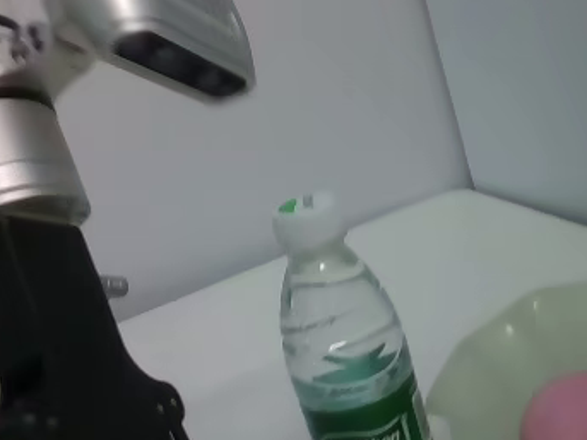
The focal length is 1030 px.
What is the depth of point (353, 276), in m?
0.489
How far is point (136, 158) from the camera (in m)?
0.900
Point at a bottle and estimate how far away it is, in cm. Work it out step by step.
Location: (344, 344)
Edge pixels: (295, 385), (407, 349)
Size in pixels = sqrt((407 - 295)^2 + (385 - 349)^2) = 118 px
True size ≈ 5.6 cm
Depth = focal length * true size / size in pixels = 1030 * 5.6 / 118 = 48.9 cm
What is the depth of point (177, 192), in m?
0.923
